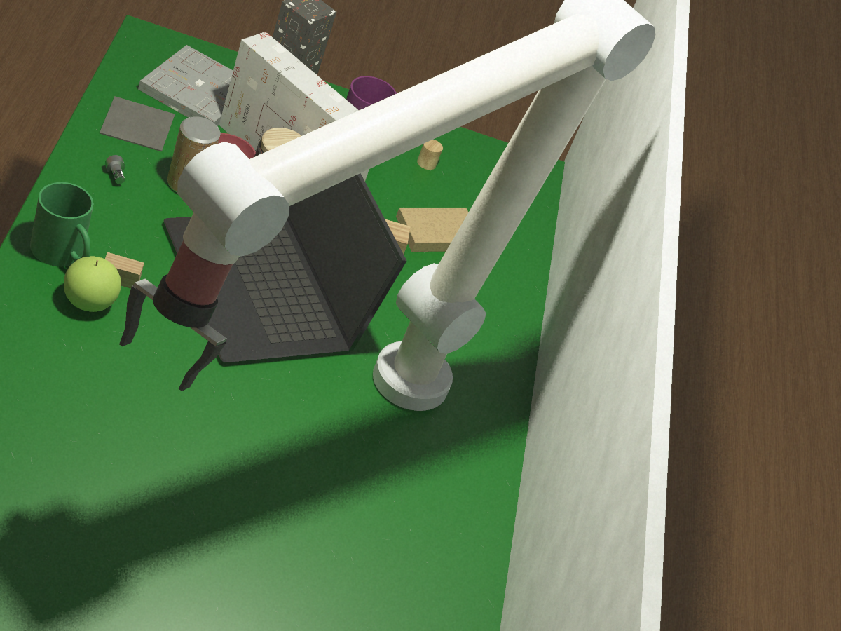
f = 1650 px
- viewer distance to the mug located at (62, 224): 2.46 m.
- the mug located at (62, 224)–the laptop located at (307, 280) distance: 0.41 m.
- distance between point (514, 242) and the tile located at (137, 123): 0.68 m.
- the tile located at (137, 123) depth: 2.82 m.
- sensor-to-box located at (431, 226) distance: 2.82 m.
